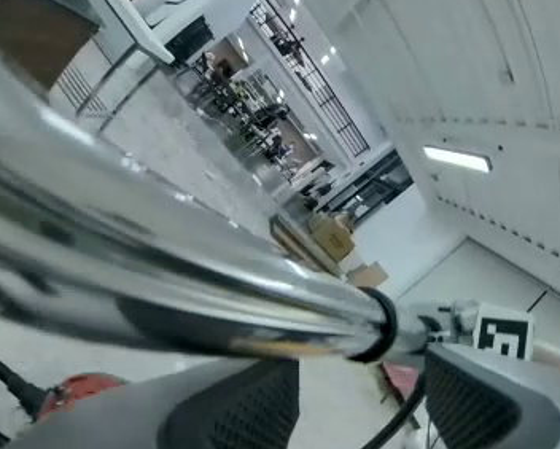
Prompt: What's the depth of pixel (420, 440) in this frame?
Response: Somewhere near 1.46 m.

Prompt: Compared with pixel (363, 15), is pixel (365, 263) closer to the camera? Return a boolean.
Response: false

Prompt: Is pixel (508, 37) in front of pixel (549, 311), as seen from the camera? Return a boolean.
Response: true

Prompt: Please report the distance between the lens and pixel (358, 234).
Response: Looks like 5.59 m.

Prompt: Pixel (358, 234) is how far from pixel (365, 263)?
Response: About 1.06 m.

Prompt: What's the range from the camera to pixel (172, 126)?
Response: Maybe 3.34 m.

